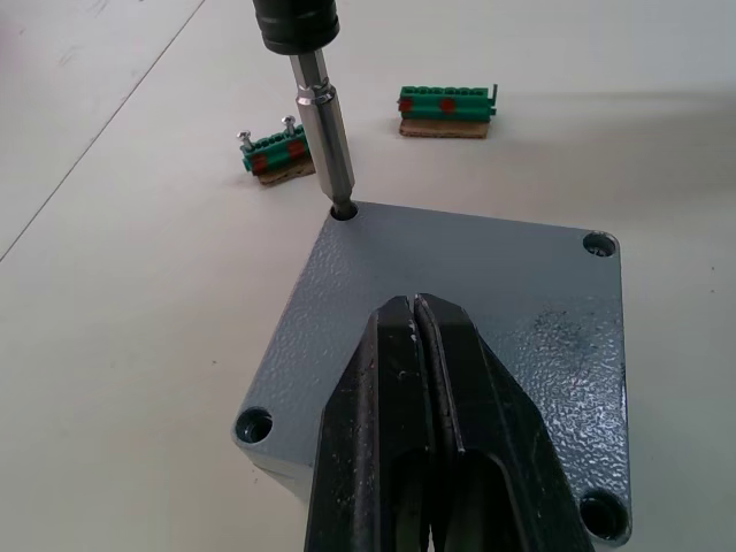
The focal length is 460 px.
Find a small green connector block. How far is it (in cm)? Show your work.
Pixel: (420, 102)
Edge pixels: (399, 104), (495, 104)
Size in the image = 495 − 399 = 96 px
Physical size ≈ 4.9 cm
Distance from the camera = focal length × physical size / size in the image = 460 × 4.9 / 96 = 23.5 cm
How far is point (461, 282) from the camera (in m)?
0.11
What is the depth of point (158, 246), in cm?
21.9
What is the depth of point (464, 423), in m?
0.06
